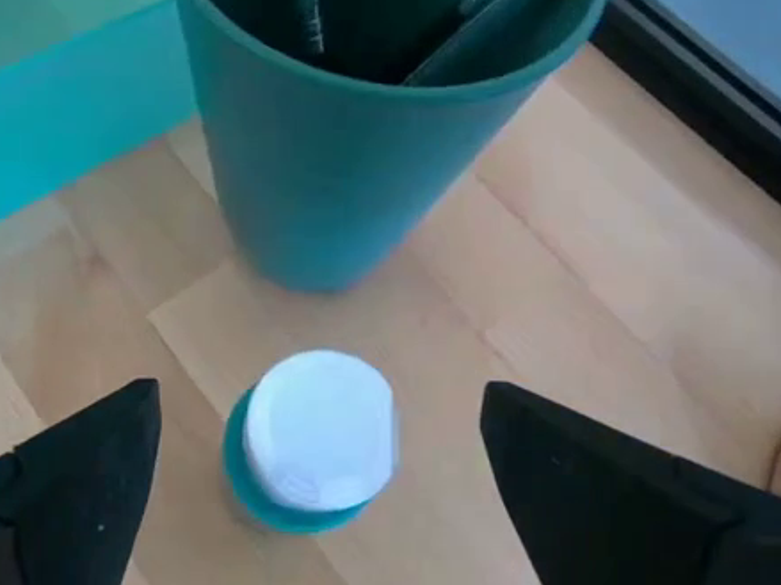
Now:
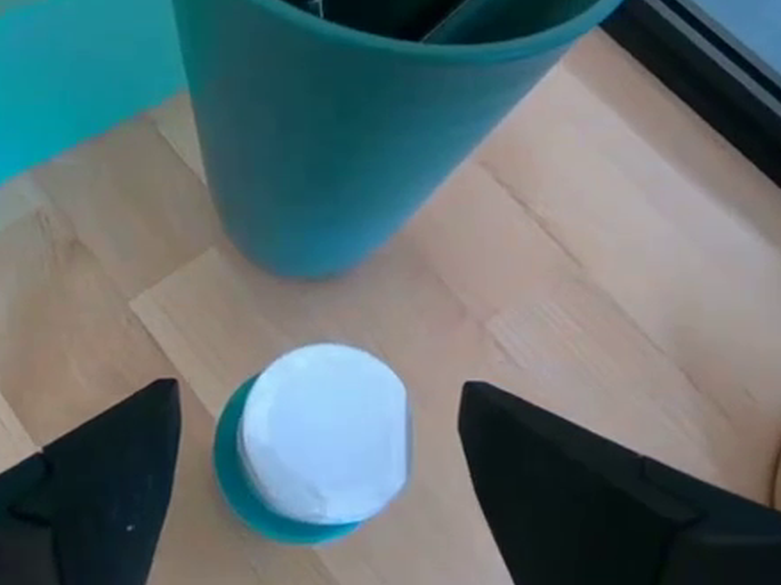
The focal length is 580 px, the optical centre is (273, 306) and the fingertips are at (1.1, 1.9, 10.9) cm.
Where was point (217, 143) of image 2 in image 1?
[229, 169]
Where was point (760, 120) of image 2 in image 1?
[755, 136]
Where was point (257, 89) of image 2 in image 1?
[263, 126]
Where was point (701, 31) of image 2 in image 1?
[692, 50]
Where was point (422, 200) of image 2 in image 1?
[415, 221]
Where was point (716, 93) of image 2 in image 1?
[709, 110]
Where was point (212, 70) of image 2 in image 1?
[224, 107]
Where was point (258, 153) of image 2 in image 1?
[266, 180]
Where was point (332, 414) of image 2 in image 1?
[326, 410]
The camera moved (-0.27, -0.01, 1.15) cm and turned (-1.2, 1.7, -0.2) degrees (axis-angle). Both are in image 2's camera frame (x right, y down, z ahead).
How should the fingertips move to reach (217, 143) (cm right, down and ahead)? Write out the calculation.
Match in image 1: (229, 169)
Lens distortion: small
Without the rotation = (229, 169) rotated by (1.2, -1.7, 0.2) degrees = (212, 156)
Disparity in y = 156 - 143 = 13 px
Pixels from centre = 156 - 306 = -150 px
Depth = (focal length * move down - pixels from centre * move ahead) / disparity = (580 * (-0.01) - (-150) * 1.15) / 13 = (-5.8 - (-172.5)) / 13 = 166.7 / 13 = 12.8 cm
Right of the camera = (x - centre x) * depth / focal length = (217 - 273) * 12.8 / 580 = -1.2 cm
Down from the camera = (y - centre y) * depth / focal length = (143 - 306) * 12.8 / 580 = -3.6 cm
Offset = (right, down, depth) - fingertips = (-1.2, -3.6, 12.8) - (1.1, 1.9, 10.9) = (-2.3, -5.5, 1.9) cm
Between the fingers? no
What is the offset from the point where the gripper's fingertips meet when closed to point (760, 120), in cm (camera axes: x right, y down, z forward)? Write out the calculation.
Match in image 1: (755, 136)
Lens distortion: small
Without the rotation = (755, 136) rotated by (1.2, -1.7, 0.2) degrees = (730, 129)
Disparity in x = 730 - 760 = -30 px
Pixels from centre = 730 - 273 = 457 px
Depth = (focal length * move right - pixels from centre * move ahead) / disparity = (580 * (-0.27) - 457 * 1.15) / (-30) = (-156.6 - 525.55) / (-30) = -682.15 / (-30) = 22.7 cm
Right of the camera ≈ 19.3 cm
Down from the camera ≈ -7.4 cm
Offset = (right, down, depth) - fingertips = (19.3, -7.4, 22.7) - (1.1, 1.9, 10.9) = (18.2, -9.3, 11.8) cm
Between the fingers? no
